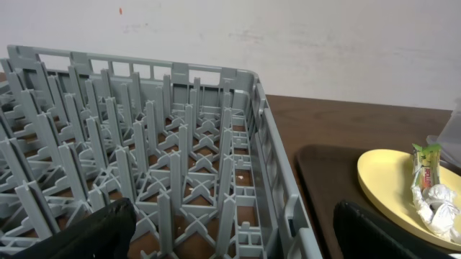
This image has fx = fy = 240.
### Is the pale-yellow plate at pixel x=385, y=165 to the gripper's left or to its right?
For the pale-yellow plate, it's right.

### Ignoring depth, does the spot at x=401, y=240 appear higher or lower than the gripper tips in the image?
In the image, the spot at x=401, y=240 appears lower than the gripper tips.

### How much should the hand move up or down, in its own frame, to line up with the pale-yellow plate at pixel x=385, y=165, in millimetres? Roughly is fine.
The gripper should go 158 mm down.

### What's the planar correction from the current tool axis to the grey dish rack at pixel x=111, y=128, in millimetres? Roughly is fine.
You'd move 178 mm left and 77 mm down.

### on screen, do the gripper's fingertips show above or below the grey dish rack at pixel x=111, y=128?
The gripper's fingertips appear below the grey dish rack at pixel x=111, y=128 in the photo.

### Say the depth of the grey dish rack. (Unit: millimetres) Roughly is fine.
About 343 mm from the camera.

